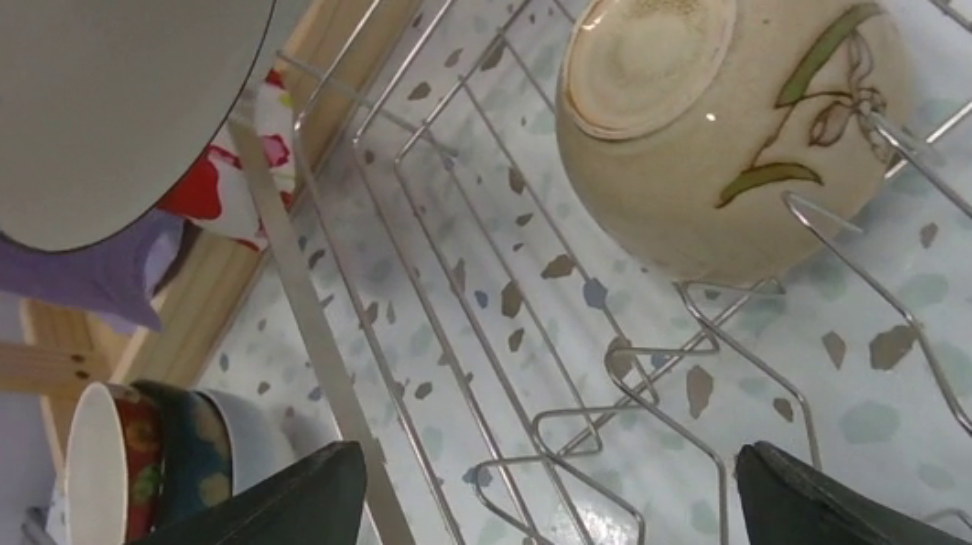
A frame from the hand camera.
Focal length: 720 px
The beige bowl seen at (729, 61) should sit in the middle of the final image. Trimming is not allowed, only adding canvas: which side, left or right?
right

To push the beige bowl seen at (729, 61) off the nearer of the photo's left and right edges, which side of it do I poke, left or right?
left

